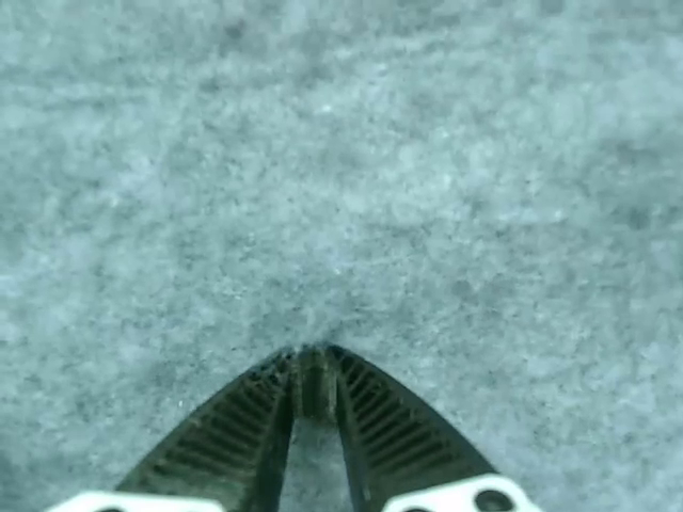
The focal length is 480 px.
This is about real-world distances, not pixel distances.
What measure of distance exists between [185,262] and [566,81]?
0.318 feet

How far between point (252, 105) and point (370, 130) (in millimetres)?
29

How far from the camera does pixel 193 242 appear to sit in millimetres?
113

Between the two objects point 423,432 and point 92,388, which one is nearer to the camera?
point 423,432

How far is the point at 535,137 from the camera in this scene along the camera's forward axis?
11.1 cm

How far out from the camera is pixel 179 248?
0.370ft

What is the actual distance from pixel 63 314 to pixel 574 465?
0.129 meters

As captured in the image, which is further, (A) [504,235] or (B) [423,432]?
(A) [504,235]

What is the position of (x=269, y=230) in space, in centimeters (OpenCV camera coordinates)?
(-2.0, -0.6, 11.2)

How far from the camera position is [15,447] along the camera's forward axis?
122 millimetres

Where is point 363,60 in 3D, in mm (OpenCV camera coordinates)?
(2, -46, 112)

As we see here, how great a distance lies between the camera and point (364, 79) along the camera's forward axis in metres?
0.112

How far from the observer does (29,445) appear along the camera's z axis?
0.399 feet

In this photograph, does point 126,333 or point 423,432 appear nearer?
point 423,432

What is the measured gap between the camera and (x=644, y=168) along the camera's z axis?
0.110 metres

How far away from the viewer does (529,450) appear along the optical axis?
0.387 ft

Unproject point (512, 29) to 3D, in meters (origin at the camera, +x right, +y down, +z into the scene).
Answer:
(0.036, -0.052, 0.110)

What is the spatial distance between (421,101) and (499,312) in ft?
0.173

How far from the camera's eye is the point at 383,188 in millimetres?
113

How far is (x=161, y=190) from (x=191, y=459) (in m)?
0.063

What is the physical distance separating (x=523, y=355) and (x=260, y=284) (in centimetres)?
6.5
